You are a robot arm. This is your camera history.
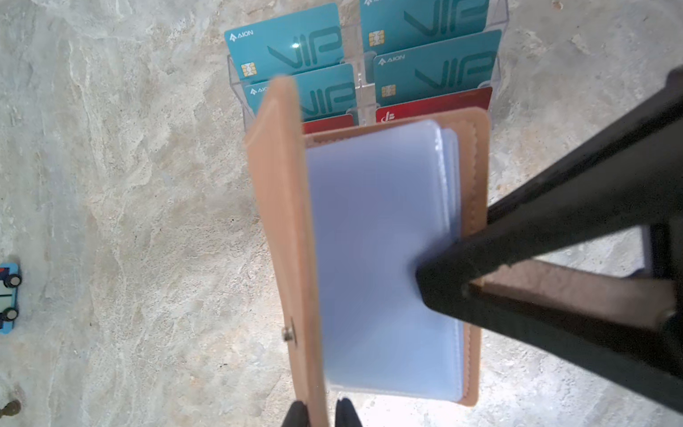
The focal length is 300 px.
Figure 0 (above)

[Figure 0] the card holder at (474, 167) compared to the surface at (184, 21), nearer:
The card holder at (474, 167).
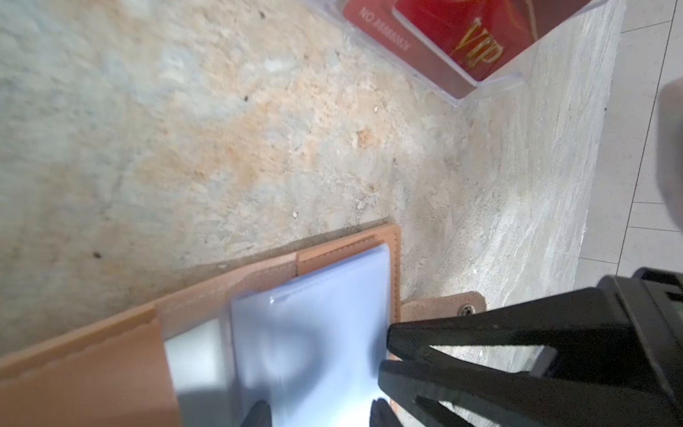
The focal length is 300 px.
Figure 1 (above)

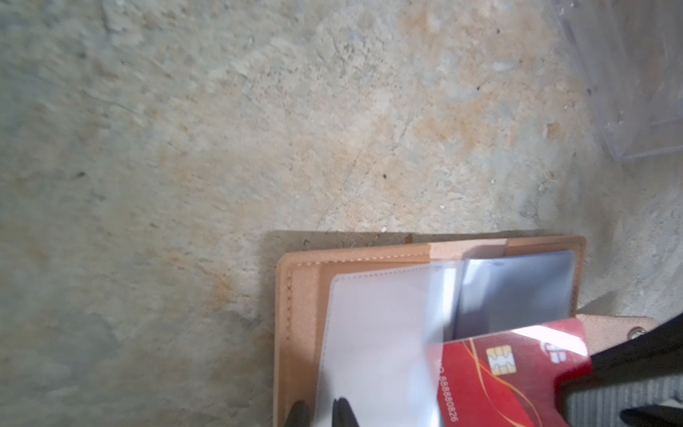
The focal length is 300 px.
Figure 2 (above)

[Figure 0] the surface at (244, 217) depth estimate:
12.7 in.
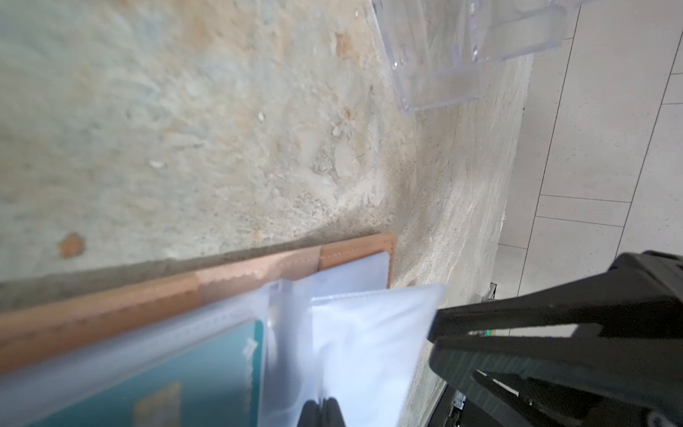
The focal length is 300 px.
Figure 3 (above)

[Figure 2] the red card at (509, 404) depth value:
4.5 in.
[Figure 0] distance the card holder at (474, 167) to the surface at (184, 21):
16.3 in.
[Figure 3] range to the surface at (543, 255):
24.0 in.
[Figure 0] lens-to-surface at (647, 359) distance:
2.9 in.
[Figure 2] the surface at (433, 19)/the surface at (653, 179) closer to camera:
The surface at (433, 19).
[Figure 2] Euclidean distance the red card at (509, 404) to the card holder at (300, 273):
3.8 in.
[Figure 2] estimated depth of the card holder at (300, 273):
3.5 in.
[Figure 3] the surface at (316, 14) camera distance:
3.5 in.
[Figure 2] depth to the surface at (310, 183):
3.7 in.
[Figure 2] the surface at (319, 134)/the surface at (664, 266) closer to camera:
The surface at (319, 134).
